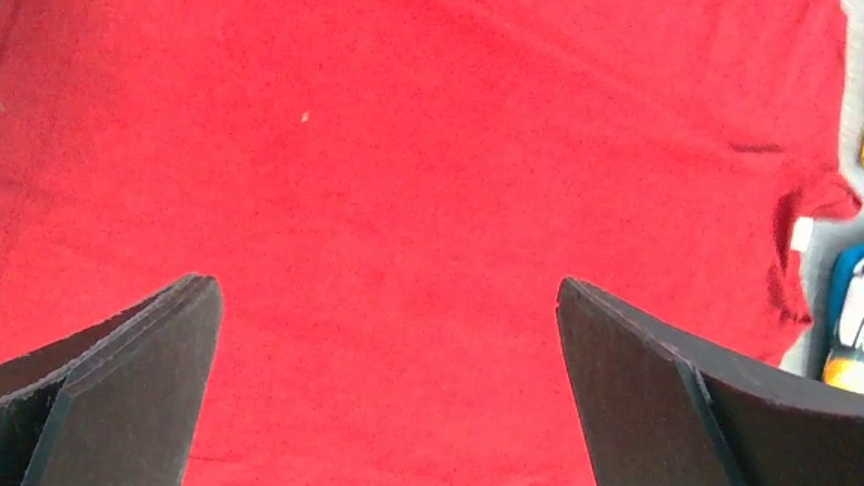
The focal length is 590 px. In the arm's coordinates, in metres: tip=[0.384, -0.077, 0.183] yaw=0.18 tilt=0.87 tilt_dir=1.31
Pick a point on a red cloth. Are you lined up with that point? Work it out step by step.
Red cloth: pixel (393, 91)
Going straight down, the gripper lands at: (239, 216)
Error right in the picture: about 0.086 m
Error up in the picture: about 0.066 m
Picture right, in the arm's axes = (cos(yaw), sin(yaw)) = (cos(0.18), sin(0.18)) = (0.984, 0.179)
Picture up, in the arm's axes = (-sin(yaw), cos(yaw)) = (-0.179, 0.984)
Move = error right * picture right + error up * picture up = 0.086 * (0.984, 0.179) + 0.066 * (-0.179, 0.984) = (0.073, 0.080) m
Target = tip + move = (0.384, -0.077) + (0.073, 0.080) = (0.457, 0.003) m
Distance to move = sqrt(0.073^2 + 0.080^2) = 0.108 m
Lined up (within 0.02 m)? 0.108 >= 0.02, so no
